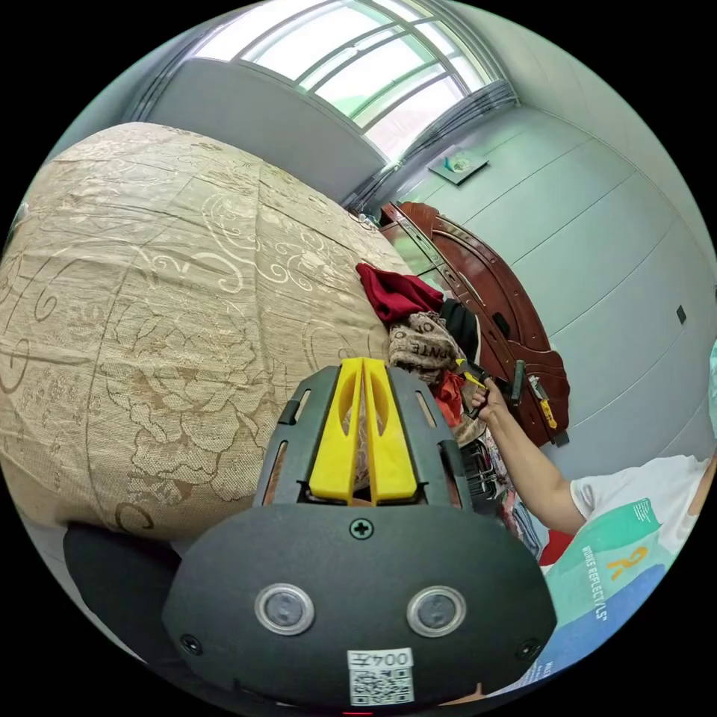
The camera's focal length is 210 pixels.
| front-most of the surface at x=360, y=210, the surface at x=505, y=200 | The surface at x=505, y=200 |
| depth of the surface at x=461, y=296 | 1.3 meters |
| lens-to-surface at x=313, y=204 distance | 1.0 meters |
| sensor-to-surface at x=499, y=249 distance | 1.3 meters |
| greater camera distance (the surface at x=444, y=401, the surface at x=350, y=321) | The surface at x=444, y=401 |
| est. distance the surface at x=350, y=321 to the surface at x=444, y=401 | 0.4 meters |
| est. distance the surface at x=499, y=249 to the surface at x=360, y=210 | 1.7 meters |
